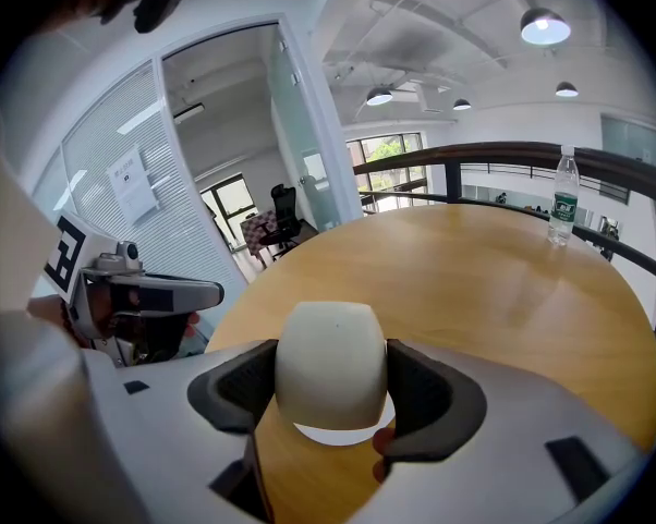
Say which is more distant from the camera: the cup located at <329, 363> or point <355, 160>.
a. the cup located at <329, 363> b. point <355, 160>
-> b
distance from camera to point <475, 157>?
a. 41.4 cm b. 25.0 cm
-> a
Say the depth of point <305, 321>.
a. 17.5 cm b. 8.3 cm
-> b
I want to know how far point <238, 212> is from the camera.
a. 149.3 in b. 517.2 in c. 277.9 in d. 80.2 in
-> a
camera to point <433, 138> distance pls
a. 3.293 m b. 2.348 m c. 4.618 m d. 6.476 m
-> c
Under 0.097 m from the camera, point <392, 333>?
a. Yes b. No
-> b
